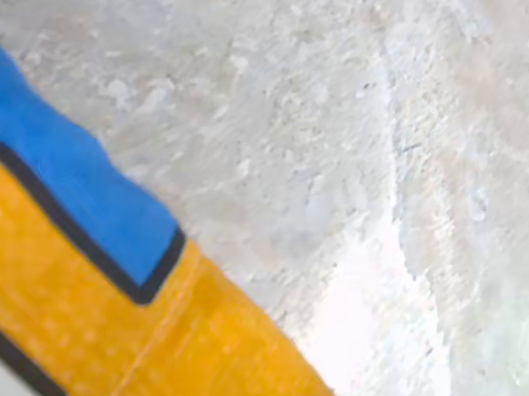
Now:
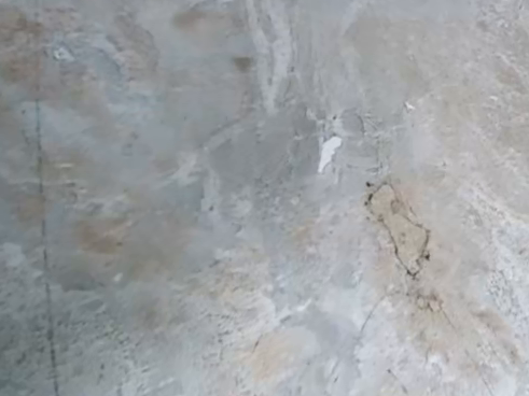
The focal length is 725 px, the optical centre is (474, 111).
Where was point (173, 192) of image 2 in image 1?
out of view
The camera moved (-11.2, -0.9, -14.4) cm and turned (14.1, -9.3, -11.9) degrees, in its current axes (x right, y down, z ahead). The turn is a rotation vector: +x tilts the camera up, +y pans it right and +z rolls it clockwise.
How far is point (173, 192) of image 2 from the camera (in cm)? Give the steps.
In image 1: out of view, so can't triangulate
Depth ≈ 17.8 cm
